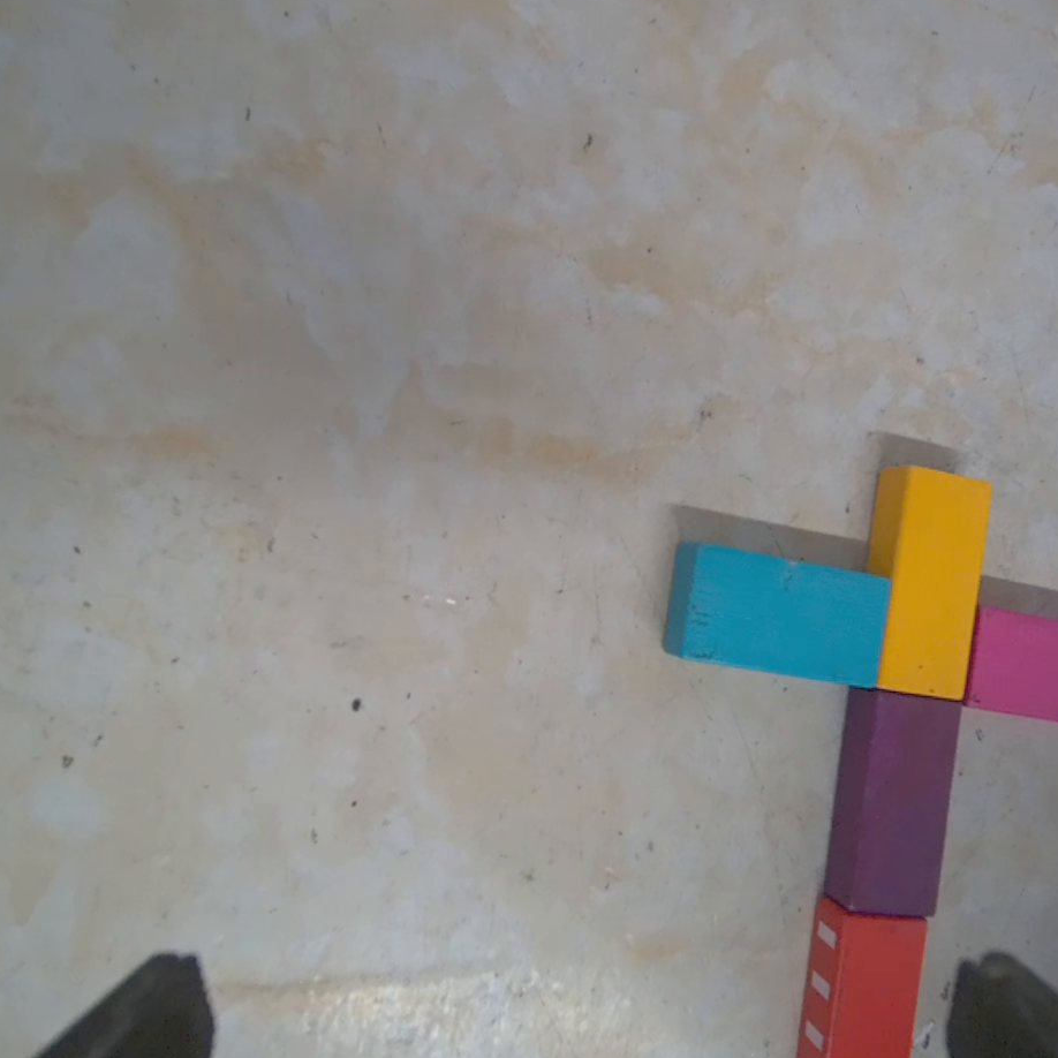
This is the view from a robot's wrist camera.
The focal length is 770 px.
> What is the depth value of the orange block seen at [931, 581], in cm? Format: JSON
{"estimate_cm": 22}
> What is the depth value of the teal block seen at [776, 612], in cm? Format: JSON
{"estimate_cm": 21}
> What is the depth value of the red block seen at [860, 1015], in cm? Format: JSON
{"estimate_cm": 21}
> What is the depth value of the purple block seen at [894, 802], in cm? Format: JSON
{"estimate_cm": 22}
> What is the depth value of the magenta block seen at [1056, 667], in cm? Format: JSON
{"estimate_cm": 23}
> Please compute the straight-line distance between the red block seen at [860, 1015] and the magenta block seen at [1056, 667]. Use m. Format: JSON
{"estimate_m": 0.11}
